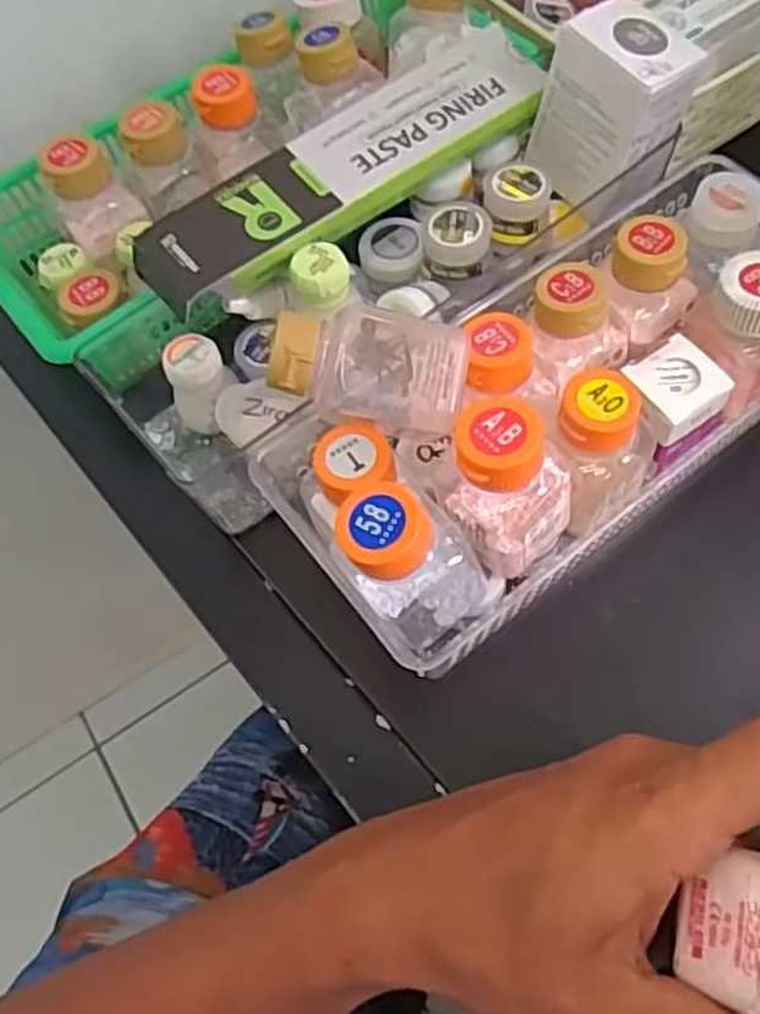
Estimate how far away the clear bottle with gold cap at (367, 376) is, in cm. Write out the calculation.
Edge pixels: (271, 345), (464, 387)
Real span ≈ 7.3 cm
Span in pixels = √((464 − 271)² + (387 − 345)²) = 198 px
Focal length ≈ 800 px
Distance = focal length × real span / span in pixels = 800 × 7.3 / 198 = 29.5 cm
